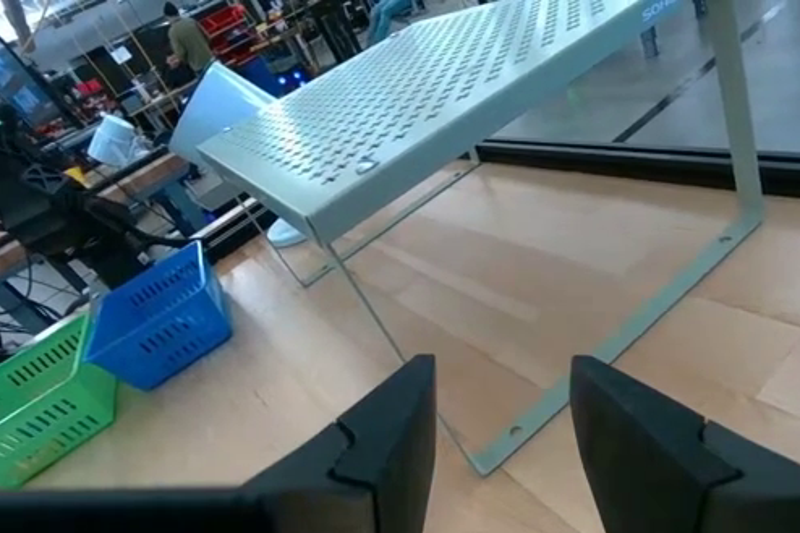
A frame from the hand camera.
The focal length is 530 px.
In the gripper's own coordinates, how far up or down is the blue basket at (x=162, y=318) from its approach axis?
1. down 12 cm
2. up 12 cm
1.
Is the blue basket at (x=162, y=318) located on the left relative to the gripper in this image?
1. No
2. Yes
2.
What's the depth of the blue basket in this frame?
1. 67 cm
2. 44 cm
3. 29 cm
2.
